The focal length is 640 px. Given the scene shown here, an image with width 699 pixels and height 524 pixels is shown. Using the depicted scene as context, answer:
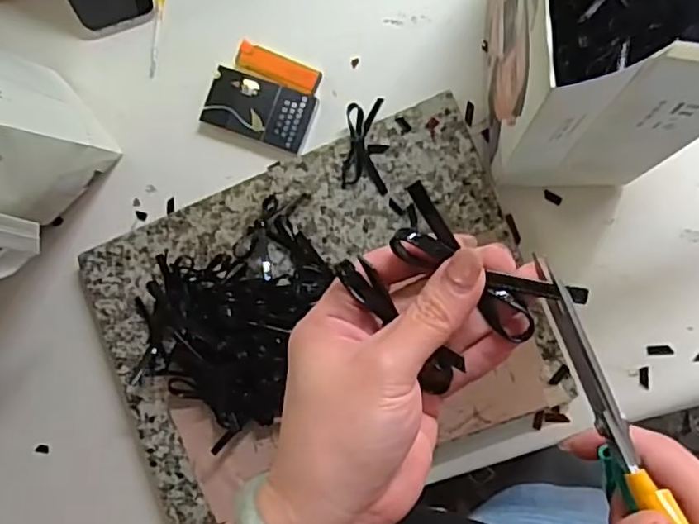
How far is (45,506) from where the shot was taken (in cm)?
63.1

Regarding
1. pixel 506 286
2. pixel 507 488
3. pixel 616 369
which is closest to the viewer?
pixel 506 286

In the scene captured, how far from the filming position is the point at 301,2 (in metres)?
0.60

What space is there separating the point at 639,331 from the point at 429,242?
0.35m

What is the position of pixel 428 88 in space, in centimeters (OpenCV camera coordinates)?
(6.9, -15.2, 55.9)

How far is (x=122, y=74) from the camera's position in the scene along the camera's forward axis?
611 mm

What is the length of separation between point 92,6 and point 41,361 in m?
0.41

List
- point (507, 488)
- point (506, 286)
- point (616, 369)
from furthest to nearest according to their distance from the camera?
point (507, 488) > point (616, 369) > point (506, 286)

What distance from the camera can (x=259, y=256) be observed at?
0.54 meters

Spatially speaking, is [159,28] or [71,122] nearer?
[71,122]

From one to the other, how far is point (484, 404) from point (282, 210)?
0.785 feet

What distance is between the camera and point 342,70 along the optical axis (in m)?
0.58

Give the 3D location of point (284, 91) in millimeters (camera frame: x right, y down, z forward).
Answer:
(-59, -155, 578)

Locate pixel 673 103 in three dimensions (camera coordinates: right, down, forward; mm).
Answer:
(172, -84, 339)

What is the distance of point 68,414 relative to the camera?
0.63 metres

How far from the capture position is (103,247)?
0.59 m

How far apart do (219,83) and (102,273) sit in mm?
208

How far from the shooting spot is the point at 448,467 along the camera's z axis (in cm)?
54.0

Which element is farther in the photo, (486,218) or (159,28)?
(159,28)

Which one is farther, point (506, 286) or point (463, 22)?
point (463, 22)

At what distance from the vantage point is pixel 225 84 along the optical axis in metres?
0.59

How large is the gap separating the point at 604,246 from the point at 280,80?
321mm

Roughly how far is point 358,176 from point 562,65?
0.608 feet
